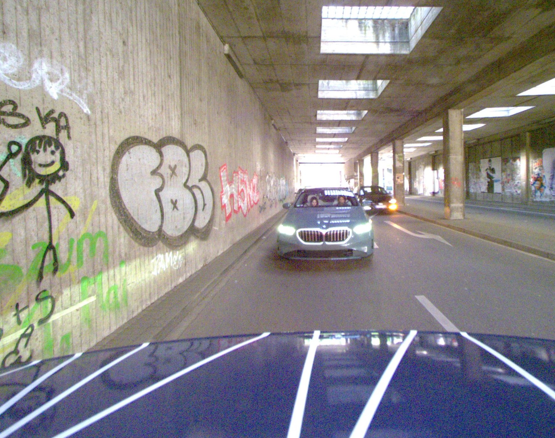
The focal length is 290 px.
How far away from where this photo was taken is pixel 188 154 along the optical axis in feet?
16.4

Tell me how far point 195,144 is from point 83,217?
8.98ft

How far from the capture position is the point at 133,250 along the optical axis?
369 centimetres

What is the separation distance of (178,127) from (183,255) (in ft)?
6.64

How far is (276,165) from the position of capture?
15.9 metres

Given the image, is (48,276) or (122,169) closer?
(48,276)

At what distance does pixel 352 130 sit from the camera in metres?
17.3

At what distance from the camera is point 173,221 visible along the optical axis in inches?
180

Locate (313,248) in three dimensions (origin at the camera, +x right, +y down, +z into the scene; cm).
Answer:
(68, 52, 522)

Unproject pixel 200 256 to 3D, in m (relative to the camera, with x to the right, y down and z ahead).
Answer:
(-1.36, 0.67, 5.61)

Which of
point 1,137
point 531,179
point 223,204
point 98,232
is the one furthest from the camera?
point 531,179

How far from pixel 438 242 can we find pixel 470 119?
9.89 meters

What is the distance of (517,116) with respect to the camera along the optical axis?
40.9ft

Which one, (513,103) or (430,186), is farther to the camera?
(430,186)

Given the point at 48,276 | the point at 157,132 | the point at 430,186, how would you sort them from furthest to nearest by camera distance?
the point at 430,186 > the point at 157,132 > the point at 48,276

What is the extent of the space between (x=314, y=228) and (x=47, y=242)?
145 inches

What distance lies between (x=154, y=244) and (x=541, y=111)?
54.5ft

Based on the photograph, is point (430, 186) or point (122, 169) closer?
point (122, 169)

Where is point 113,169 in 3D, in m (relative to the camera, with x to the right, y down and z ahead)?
(-1.70, -0.54, 3.25)

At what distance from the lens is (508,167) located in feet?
56.7

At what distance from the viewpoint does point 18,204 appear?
7.56 ft

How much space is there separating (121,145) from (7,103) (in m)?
1.16

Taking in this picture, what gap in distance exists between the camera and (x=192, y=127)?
516 centimetres
